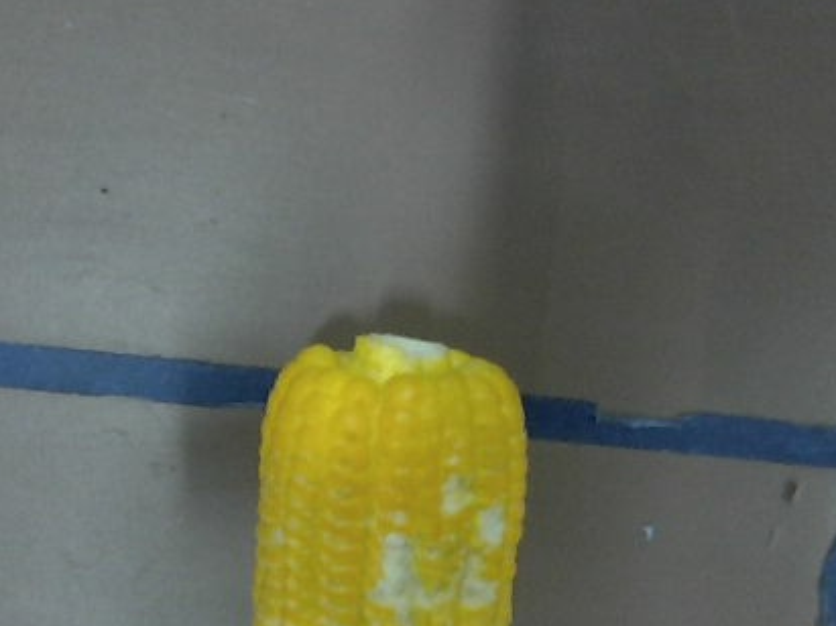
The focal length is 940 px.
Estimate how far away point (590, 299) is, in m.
0.204
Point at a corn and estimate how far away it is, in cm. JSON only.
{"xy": [393, 448], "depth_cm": 16.1}
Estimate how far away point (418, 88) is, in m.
0.194
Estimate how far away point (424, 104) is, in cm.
19.5
